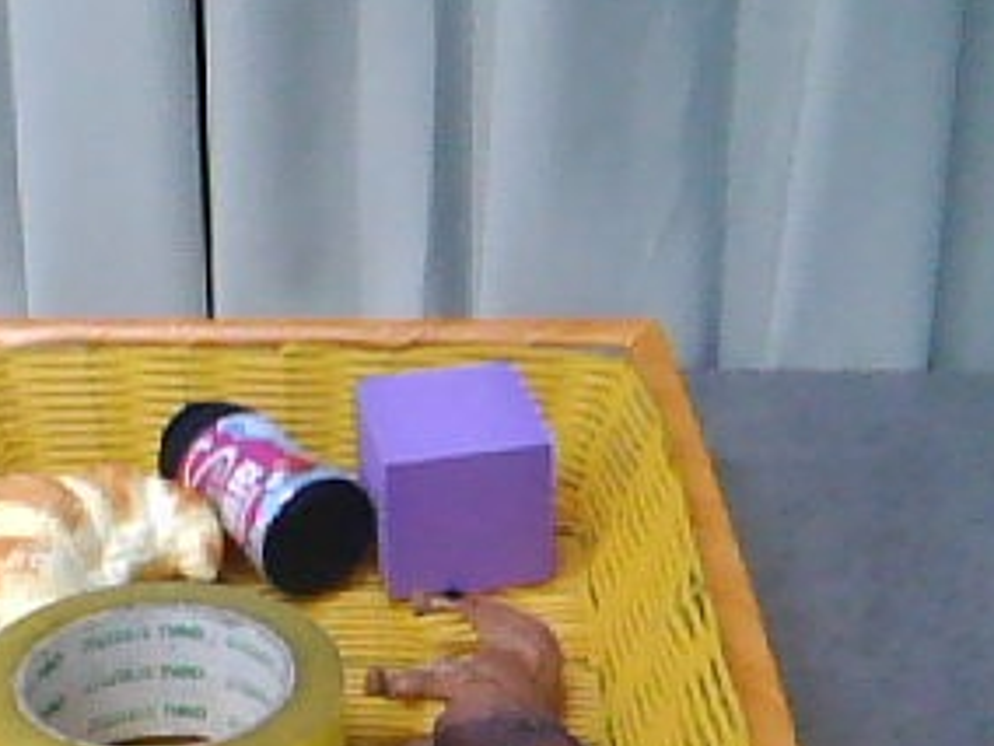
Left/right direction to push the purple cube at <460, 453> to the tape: left.
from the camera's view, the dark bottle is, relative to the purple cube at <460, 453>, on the left.
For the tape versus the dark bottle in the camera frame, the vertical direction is down.
